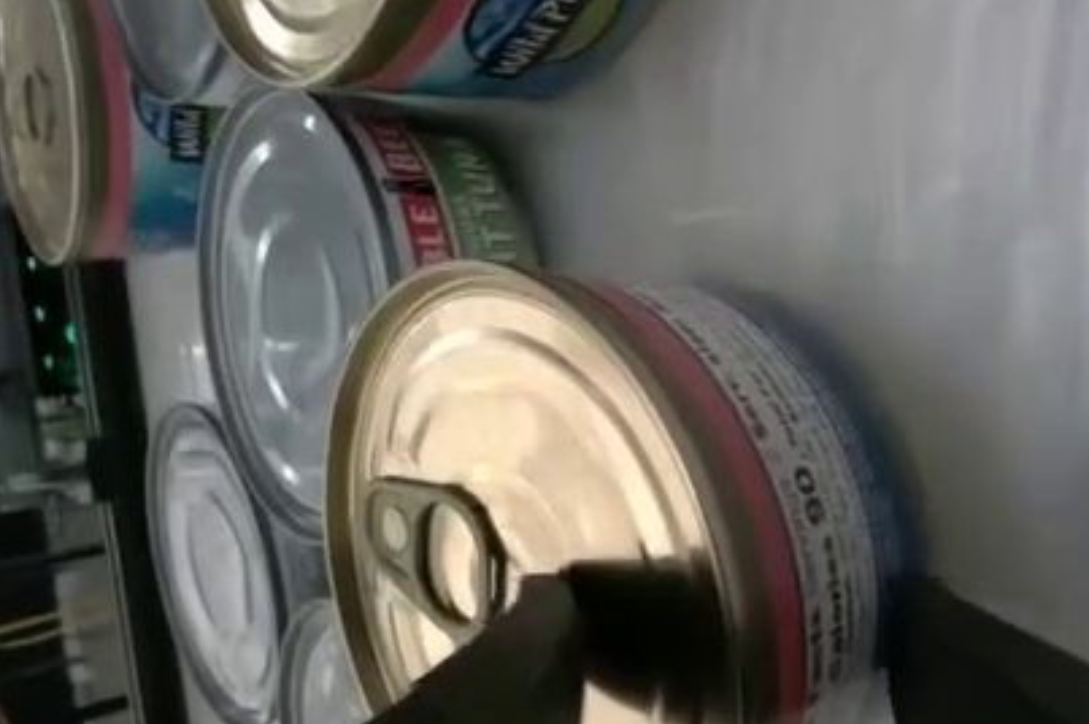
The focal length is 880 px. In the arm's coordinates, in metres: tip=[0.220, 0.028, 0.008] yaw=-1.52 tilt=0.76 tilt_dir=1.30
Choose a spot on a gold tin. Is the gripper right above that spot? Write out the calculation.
Gold tin: pixel (595, 547)
Where the gripper would land: (734, 622)
Error right in the image ~ -0.003 m
Error up in the image ~ 0.013 m
Image right, in the arm's axes = (cos(yaw), sin(yaw)) = (cos(-1.52), sin(-1.52)) = (0.051, -0.999)
Image up, in the arm's axes = (-sin(yaw), cos(yaw)) = (0.999, 0.051)
Move = error right * image right + error up * image up = -0.003 * (0.051, -0.999) + 0.013 * (0.999, 0.051) = (0.013, 0.004) m
Target = tip + move = (0.220, 0.028) + (0.013, 0.004) = (0.233, 0.032) m
Length of the move = sqrt(0.013**2 + 0.004**2) = 0.014 m
Lined up (within 0.02 m)? 0.014 < 0.02, so yes
